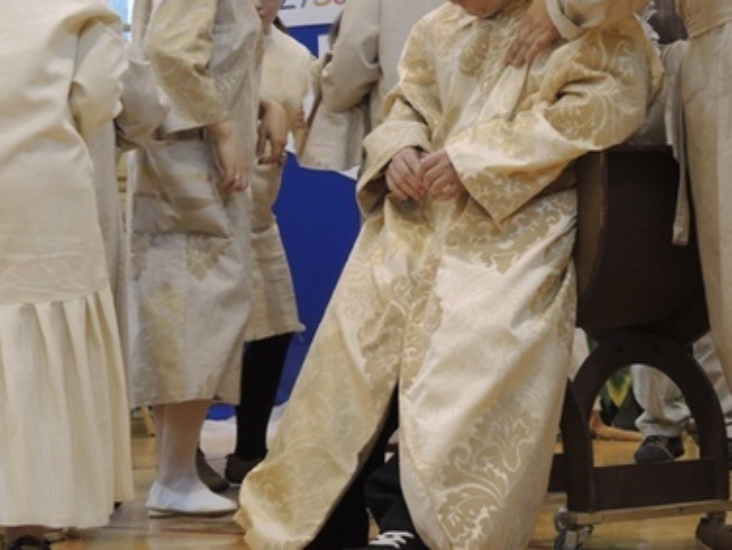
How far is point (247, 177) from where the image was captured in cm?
394

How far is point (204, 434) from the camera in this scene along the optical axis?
625 cm

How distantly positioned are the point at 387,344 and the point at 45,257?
0.60 metres

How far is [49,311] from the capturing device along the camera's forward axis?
10.1ft

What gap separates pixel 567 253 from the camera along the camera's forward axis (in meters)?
3.02

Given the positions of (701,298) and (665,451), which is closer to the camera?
(701,298)

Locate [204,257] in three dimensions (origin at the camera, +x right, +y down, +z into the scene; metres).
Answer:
(-0.35, -0.04, 3.89)

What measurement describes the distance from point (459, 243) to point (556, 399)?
12.3 inches

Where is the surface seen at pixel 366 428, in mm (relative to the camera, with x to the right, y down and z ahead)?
(0, 257, 3039)

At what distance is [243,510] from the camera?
3148mm

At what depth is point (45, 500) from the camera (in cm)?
300

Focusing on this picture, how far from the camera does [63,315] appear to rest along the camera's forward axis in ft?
10.1

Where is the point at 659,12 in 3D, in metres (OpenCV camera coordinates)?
(0.68, -0.60, 4.10)

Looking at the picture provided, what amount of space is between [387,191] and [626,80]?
506 millimetres

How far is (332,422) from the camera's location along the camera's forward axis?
10.1ft

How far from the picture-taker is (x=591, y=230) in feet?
9.81

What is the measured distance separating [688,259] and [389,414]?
0.59m

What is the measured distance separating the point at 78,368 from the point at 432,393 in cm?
62

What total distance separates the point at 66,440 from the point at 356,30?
169 centimetres

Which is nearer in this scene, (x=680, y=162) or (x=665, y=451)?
(x=680, y=162)

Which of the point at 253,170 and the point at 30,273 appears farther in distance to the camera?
the point at 253,170
